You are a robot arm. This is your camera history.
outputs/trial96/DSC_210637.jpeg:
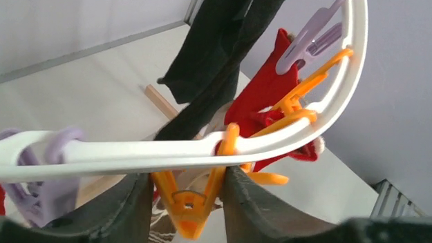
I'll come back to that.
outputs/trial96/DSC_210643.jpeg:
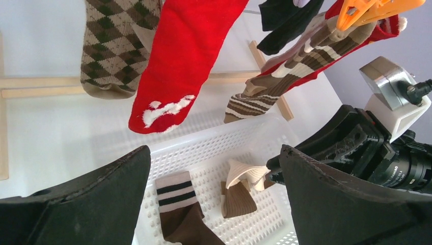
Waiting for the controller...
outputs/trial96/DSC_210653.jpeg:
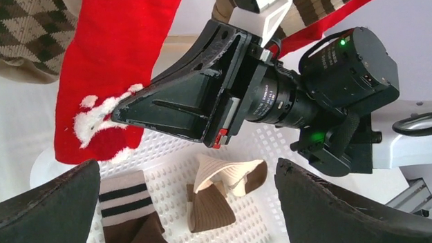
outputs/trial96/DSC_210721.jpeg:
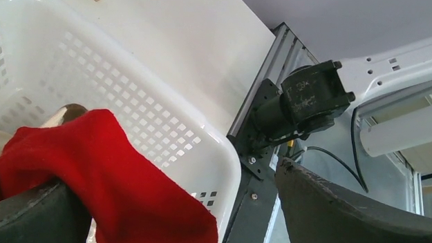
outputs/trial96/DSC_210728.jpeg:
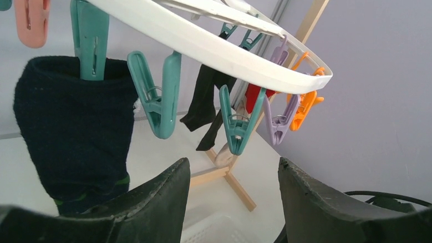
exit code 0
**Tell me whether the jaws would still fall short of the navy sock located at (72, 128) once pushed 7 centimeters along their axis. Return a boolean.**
false

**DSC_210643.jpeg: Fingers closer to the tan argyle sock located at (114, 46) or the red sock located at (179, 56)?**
red sock

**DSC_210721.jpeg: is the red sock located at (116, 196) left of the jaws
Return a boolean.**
true

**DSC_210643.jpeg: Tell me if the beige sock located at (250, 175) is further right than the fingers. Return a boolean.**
true

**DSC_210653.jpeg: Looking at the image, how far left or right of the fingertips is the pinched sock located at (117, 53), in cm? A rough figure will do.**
5 to the left

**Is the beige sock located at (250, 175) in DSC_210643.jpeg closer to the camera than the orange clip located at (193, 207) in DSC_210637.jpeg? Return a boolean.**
false

